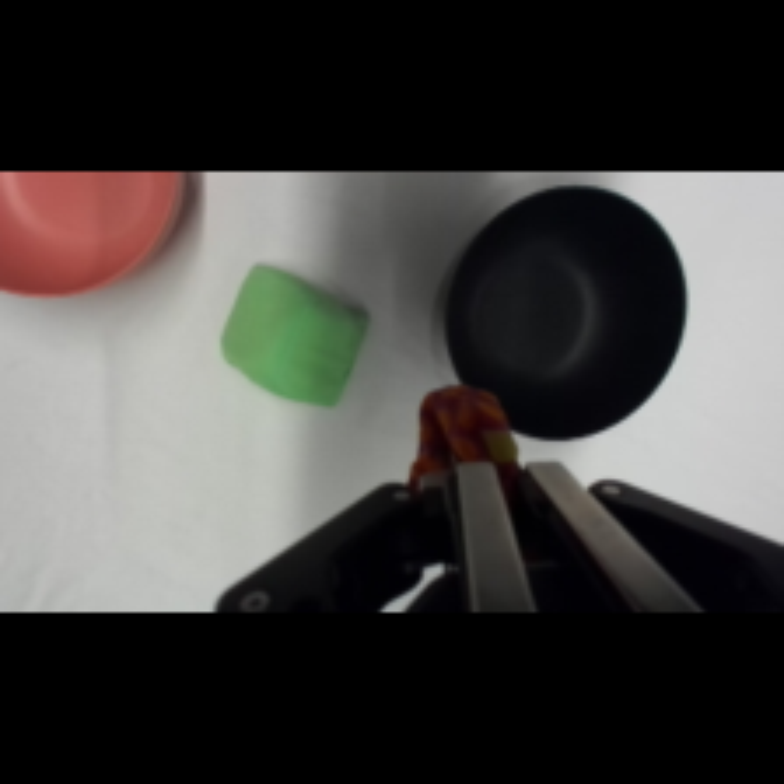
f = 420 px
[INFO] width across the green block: 10.0 centimeters
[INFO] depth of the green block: 29.9 centimeters
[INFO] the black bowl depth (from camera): 35.4 centimeters
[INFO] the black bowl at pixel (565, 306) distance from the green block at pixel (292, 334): 22.4 centimeters
